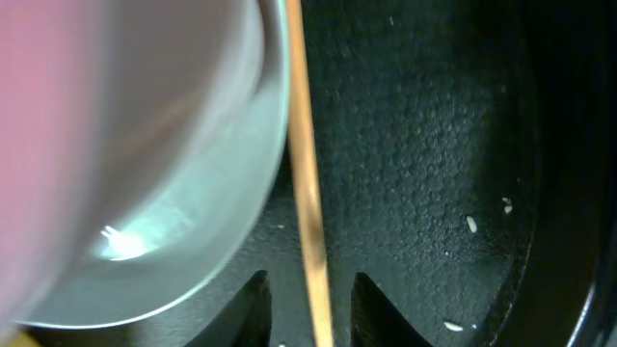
Measured at the fingertips, my distance to the pale plate at (194, 212) is 4.8 centimetres.
Measured at the fingertips, my distance to the thin wooden chopstick at (307, 173) is 3.5 centimetres.
